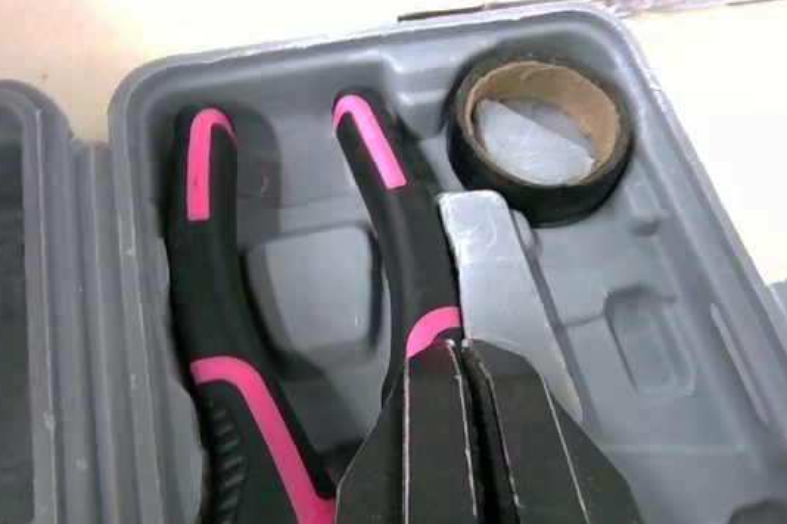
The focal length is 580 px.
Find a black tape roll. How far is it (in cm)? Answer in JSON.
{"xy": [551, 80], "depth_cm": 13.2}
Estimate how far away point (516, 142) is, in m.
0.131
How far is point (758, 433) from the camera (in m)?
0.108
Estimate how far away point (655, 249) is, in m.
0.124
